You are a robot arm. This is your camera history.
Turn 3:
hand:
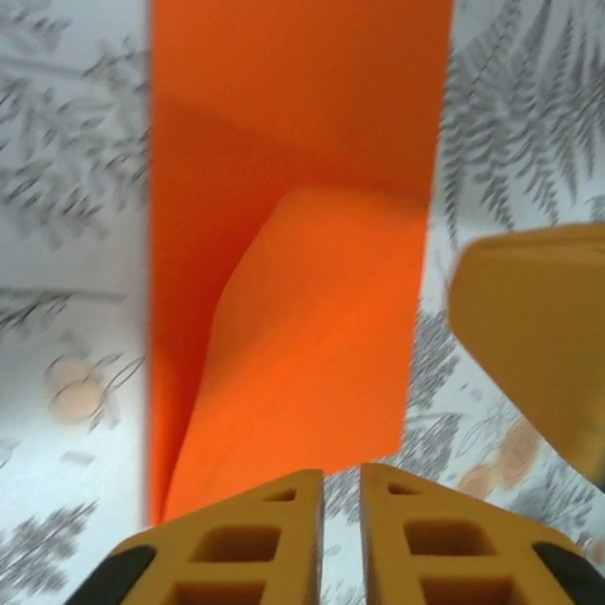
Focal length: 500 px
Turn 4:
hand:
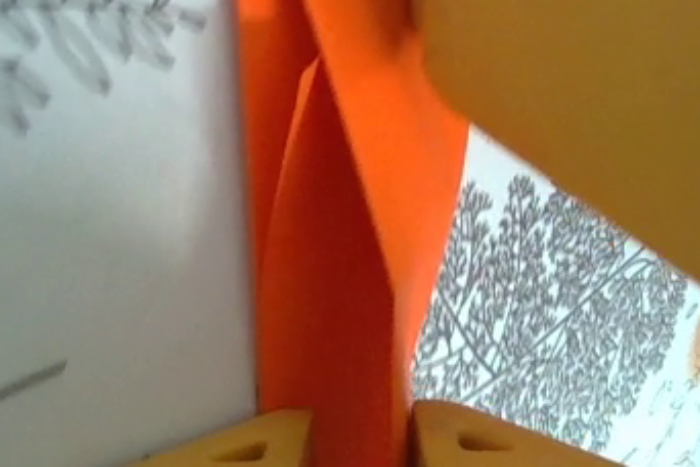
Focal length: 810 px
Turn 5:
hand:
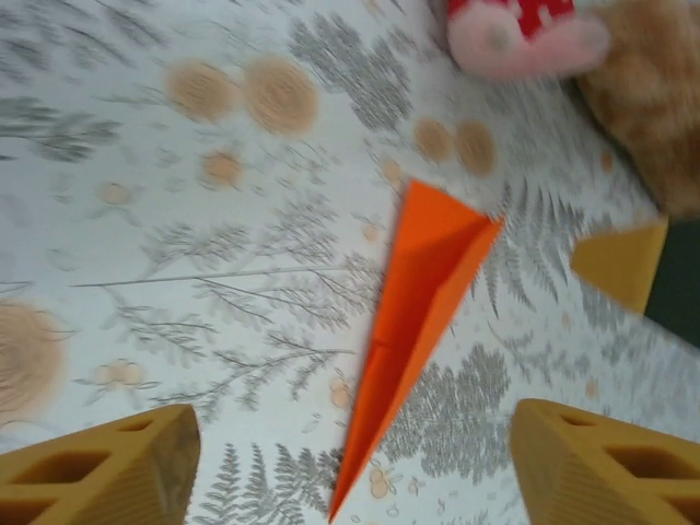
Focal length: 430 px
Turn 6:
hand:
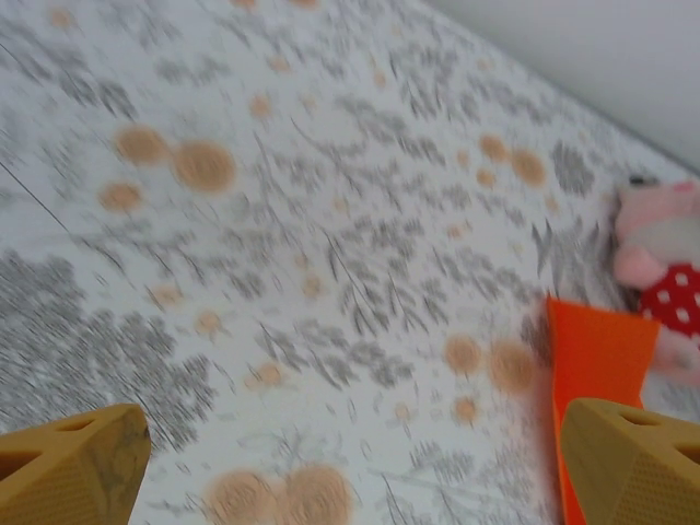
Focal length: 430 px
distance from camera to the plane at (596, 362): 29.7 cm
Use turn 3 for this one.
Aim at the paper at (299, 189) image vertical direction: Up
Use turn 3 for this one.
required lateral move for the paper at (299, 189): Left
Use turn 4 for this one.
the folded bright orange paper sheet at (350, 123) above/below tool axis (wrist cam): 3.8 cm up
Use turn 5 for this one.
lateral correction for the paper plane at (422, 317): Right
